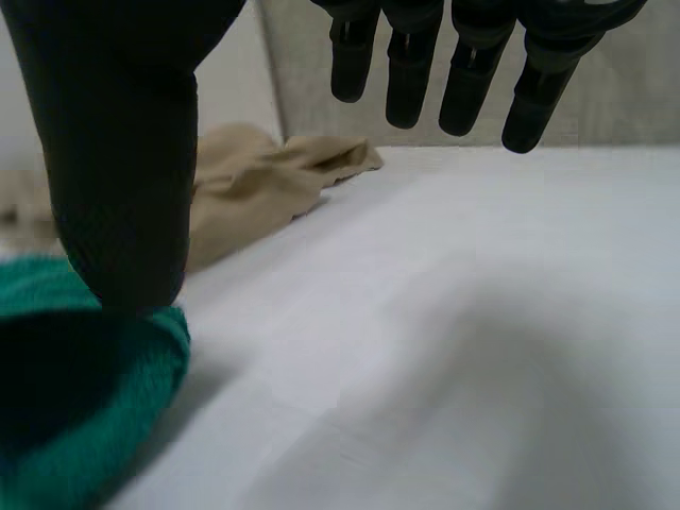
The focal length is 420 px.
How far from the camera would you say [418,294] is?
0.272 meters

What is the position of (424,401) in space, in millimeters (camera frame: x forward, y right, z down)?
(189, 40, 68)

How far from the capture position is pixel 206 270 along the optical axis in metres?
0.352

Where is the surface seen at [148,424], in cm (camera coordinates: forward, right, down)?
(17.4, -7.9, 7.3)

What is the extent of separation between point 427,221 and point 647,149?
322 mm

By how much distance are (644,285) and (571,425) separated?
0.128 m

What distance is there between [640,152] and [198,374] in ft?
1.757

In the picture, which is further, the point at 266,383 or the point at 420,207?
the point at 420,207

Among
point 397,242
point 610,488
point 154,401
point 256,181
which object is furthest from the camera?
point 256,181

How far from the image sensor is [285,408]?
0.195 metres

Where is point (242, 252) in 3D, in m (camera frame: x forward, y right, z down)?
(0.374, -0.083, 0.001)

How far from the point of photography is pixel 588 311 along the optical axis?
23.0 centimetres

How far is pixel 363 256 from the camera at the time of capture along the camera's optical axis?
0.332m

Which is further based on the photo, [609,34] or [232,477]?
[609,34]

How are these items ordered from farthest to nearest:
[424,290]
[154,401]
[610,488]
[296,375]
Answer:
[424,290] > [296,375] > [154,401] > [610,488]

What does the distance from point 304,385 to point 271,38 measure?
30.80 inches

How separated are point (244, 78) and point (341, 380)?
735 millimetres

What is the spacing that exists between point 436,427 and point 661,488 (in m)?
0.076

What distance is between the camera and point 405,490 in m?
0.151

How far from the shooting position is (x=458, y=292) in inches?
10.50

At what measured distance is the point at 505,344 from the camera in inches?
8.50

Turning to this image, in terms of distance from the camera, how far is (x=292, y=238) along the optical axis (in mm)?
388

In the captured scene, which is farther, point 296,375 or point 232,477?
point 296,375
